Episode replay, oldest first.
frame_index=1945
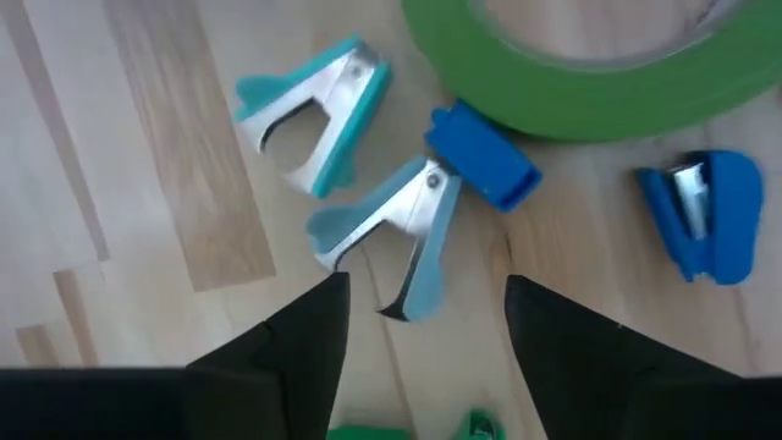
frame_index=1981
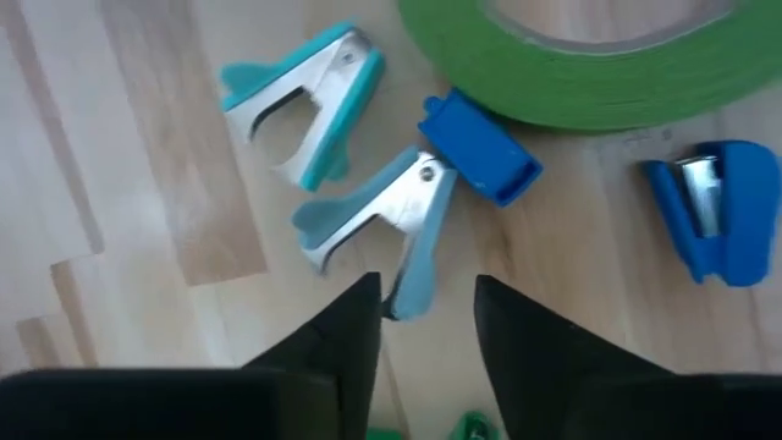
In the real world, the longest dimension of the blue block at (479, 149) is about 4.0cm.
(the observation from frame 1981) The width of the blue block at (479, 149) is 1.7cm.
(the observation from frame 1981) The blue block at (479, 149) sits 11.2cm from the camera.
